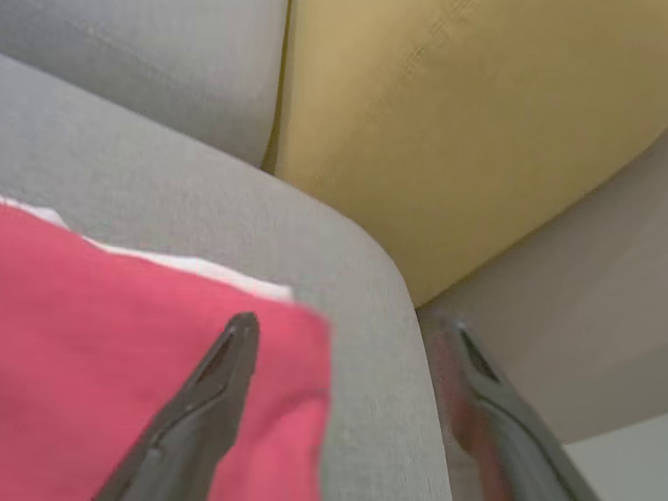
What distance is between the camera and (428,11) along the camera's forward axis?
0.386 meters

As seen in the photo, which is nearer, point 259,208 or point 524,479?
point 524,479

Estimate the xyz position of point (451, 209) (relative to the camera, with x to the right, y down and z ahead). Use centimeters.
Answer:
(13.5, -4.7, 50.9)

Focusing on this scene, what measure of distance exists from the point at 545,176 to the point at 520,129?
76mm

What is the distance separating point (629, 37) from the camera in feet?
1.257

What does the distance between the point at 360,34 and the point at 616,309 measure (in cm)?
39.6

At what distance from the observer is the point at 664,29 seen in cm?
39.0

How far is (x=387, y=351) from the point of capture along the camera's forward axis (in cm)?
34.7

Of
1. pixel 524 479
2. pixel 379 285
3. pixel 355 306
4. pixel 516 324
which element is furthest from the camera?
pixel 516 324

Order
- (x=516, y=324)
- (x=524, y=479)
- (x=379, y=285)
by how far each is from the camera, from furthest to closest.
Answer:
(x=516, y=324) → (x=379, y=285) → (x=524, y=479)

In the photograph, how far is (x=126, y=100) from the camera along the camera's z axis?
1.364ft

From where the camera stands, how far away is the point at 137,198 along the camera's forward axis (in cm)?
28.6

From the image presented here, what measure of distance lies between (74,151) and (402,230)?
0.352 m

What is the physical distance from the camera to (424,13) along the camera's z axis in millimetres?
389

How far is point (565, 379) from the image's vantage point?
480mm

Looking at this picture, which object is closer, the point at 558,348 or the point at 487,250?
the point at 558,348

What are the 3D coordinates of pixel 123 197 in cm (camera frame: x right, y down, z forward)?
(-13.2, -3.3, 27.8)

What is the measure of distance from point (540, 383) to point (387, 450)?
305 mm

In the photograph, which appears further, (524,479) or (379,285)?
(379,285)

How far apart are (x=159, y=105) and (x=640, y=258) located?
512 millimetres

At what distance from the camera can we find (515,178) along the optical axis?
47.9 centimetres

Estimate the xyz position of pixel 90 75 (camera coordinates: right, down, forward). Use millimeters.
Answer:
(-216, -155, 400)

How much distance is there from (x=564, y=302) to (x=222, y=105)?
0.444 metres
